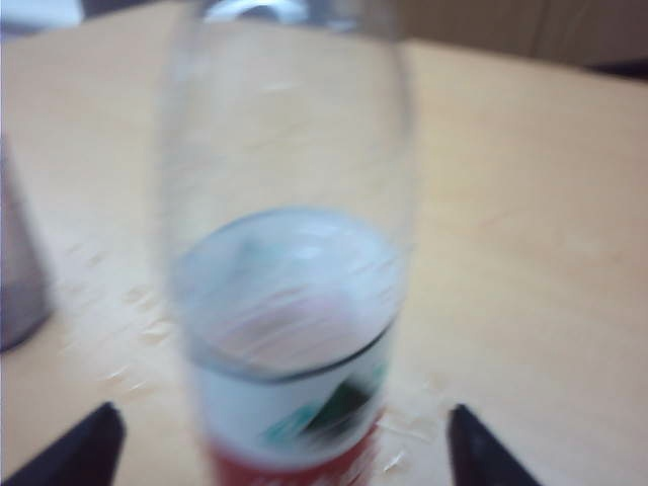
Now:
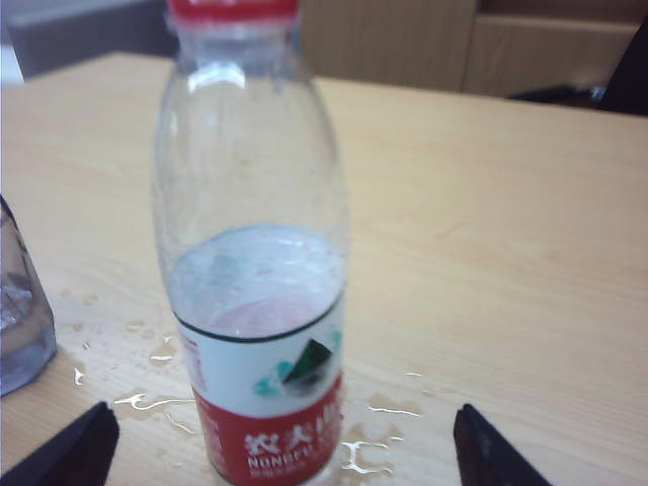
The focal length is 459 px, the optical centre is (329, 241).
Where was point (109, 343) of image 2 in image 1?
[106, 311]
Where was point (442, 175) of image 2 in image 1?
[496, 153]
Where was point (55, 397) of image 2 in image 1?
[40, 365]
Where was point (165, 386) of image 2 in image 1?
[155, 366]
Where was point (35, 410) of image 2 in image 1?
[19, 377]
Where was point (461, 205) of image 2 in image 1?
[513, 189]
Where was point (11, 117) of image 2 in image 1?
[50, 59]
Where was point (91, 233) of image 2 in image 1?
[108, 187]
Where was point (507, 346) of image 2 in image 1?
[547, 364]
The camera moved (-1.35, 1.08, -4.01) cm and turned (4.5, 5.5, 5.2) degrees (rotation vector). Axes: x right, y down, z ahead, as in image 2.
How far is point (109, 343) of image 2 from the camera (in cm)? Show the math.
Same point in image 1: (106, 311)
Lens distortion: small
With the camera's turn undone = (106, 311) rotated by (-4.5, -5.5, -5.2) degrees = (54, 377)
Parallax in x = 54 − 109 = -55 px
Pixels from centre = 54 − 329 = -275 px
Depth = (focal length × move right − pixels from centre × move ahead) ÷ parallax = (459 × (-1.35) − (-275) × (-4.01)) ÷ (-55) = (-619.65 − 1102.75) ÷ (-55) = -1722.4 ÷ (-55) = 31.3 cm
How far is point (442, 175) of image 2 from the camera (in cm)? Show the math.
Same point in image 1: (496, 153)
Lens distortion: small
With the camera's turn undone = (496, 153) rotated by (-4.5, -5.5, -5.2) degrees = (439, 180)
Parallax in y = 180 − 175 = 5 px, too small to triangulate
Depth ≈ 53.0 cm
